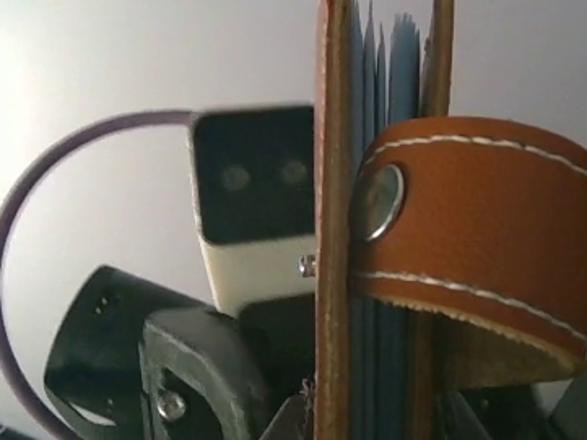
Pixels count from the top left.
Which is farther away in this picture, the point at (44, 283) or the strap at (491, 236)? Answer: The point at (44, 283).
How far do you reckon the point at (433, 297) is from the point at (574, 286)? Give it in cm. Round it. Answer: Approximately 2 cm.
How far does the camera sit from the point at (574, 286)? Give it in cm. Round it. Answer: Approximately 7 cm.
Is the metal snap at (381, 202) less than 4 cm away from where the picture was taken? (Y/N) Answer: N.
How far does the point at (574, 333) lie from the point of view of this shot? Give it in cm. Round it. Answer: Approximately 7 cm.
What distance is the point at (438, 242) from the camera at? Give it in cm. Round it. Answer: Approximately 7 cm.
